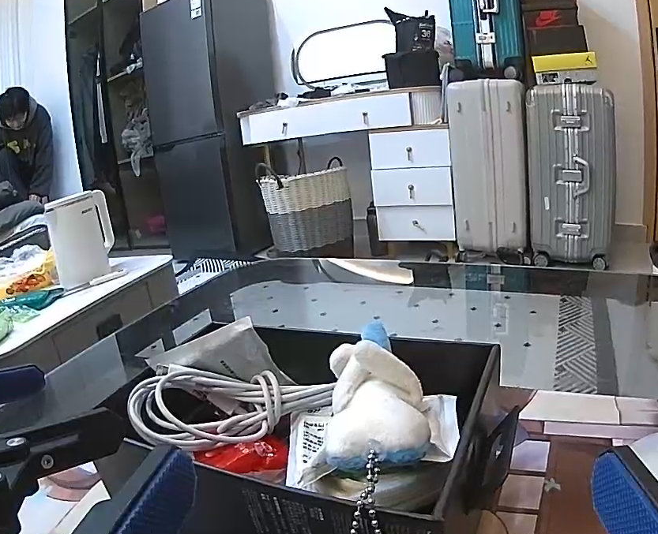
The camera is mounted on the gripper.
Pixel (295,363) is how far from the camera? In millimetres, please.
~277 millimetres.
Who is nearer to the camera, pixel (441,303) or pixel (3,446)?
Pixel (3,446).
From where this photo was taken, how far away is pixel (158,500)? In millimetres, please.
~87 millimetres.
What's the distance from my viewpoint to pixel (568,386)? In millimetres, please.
~311 millimetres.
Using depth, how far is pixel (568,386) from pixel (158,500)? In millimetres, please.
~308 millimetres.
